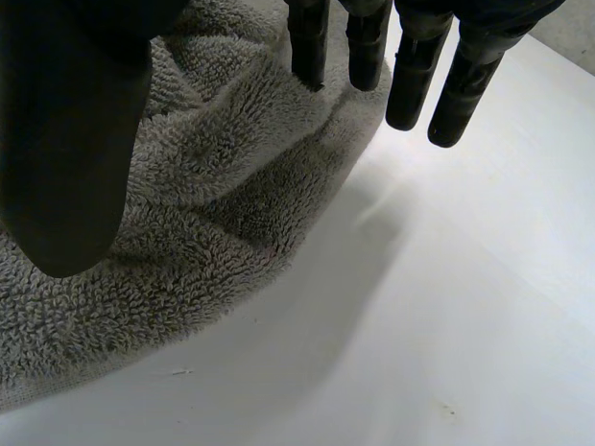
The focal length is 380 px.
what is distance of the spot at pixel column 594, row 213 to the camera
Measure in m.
approx. 0.298 m

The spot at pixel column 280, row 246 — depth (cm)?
approx. 15.9 cm

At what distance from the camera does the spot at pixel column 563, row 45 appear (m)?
approx. 0.580 m

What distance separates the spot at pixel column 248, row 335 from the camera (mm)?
approx. 145 mm

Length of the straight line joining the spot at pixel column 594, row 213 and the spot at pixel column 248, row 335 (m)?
approx. 0.300 m

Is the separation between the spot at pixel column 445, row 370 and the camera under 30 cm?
yes

